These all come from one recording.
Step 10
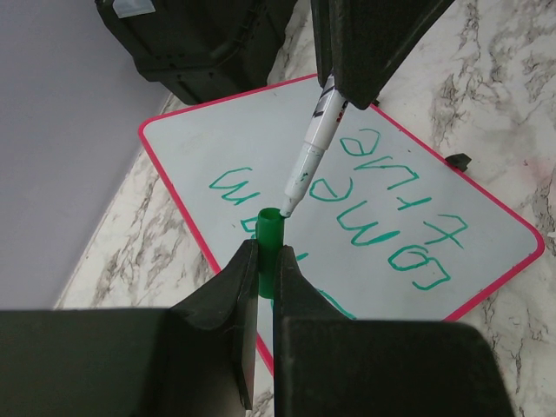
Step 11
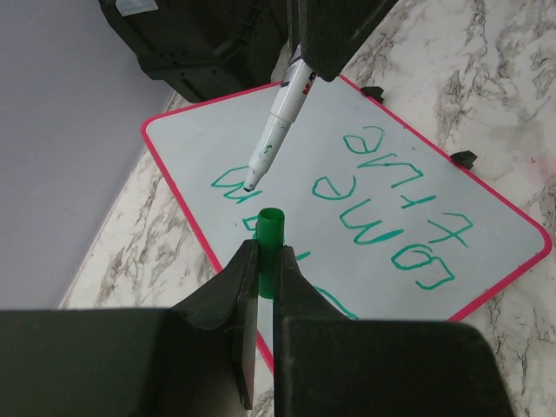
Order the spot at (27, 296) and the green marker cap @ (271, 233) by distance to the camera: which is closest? The green marker cap @ (271, 233)
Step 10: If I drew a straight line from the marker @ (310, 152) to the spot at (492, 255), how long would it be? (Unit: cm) 25.6 centimetres
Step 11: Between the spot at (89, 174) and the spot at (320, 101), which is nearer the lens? The spot at (320, 101)
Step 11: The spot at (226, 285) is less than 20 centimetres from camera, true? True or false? True
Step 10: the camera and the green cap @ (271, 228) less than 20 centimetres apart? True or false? True
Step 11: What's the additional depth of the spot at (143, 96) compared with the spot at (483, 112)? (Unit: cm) 23.0 centimetres
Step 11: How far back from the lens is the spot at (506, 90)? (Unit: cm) 40.1 centimetres
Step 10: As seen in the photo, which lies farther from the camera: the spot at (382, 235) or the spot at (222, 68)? The spot at (222, 68)
